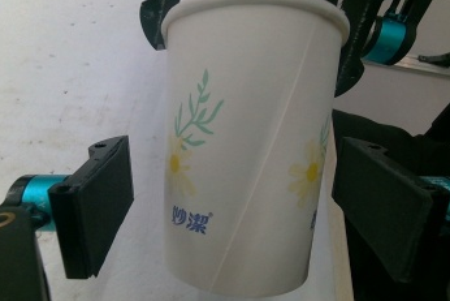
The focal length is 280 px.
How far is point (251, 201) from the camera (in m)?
0.074
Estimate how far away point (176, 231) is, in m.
0.085
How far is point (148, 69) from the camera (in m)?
0.234
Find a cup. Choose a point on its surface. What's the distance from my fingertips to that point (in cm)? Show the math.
Where the fingertips would meet: at (234, 165), depth ~ 11.2 cm
Cup: at (245, 155), depth ~ 7.3 cm
Forward = object depth - fingertip depth = 7.3 - 11.2 = -3.9 cm
Right of the fingertips ~ -0.1 cm
Down from the fingertips ~ -0.5 cm
Straight-line distance = sqrt(forward**2 + right**2 + down**2) = sqrt((-3.9)**2 + (-0.1)**2 + (-0.5)**2) = 3.9 cm
